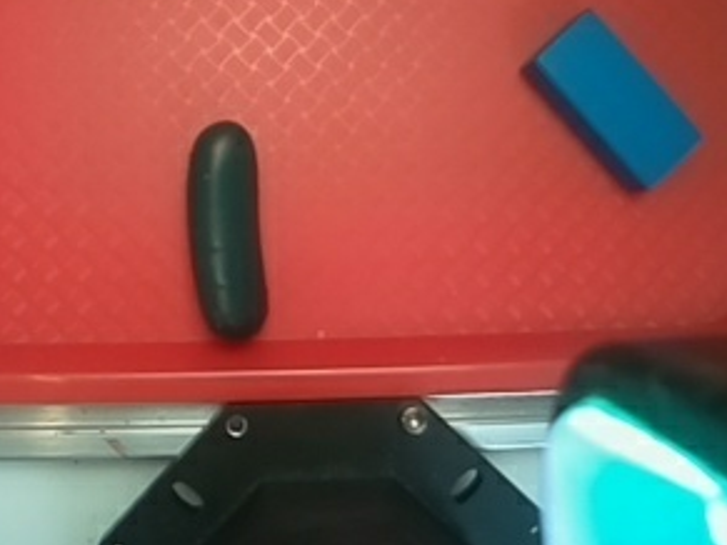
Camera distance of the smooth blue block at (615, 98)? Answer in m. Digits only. 0.296
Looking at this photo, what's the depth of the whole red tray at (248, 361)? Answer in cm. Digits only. 28.3
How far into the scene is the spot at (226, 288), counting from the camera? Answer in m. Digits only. 0.275
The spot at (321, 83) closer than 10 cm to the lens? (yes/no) No.
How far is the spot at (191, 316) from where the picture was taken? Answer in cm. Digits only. 28.6
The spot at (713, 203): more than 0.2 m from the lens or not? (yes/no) Yes.
